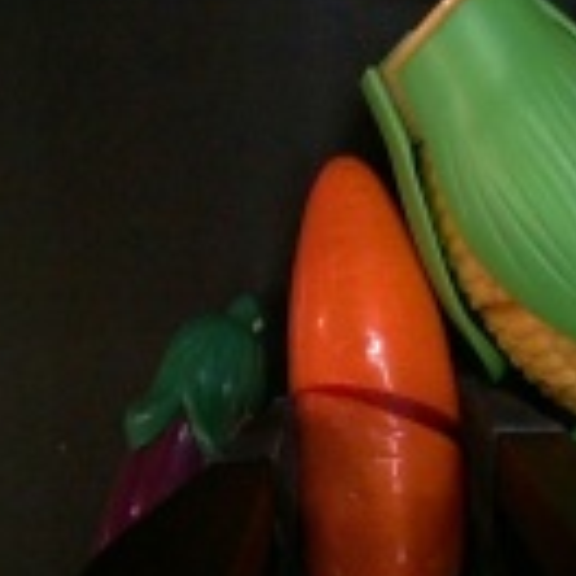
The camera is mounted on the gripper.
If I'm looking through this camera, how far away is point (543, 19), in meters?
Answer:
Close to 0.125 meters.
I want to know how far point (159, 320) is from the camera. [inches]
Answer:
Its depth is about 6.5 inches.
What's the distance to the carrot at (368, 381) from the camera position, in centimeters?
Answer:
It's roughly 12.7 centimeters from the lens.
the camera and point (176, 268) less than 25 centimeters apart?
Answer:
Yes.
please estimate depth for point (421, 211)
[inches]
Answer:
The camera is 5.2 inches from point (421, 211).
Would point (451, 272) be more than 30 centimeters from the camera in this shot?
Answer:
No.
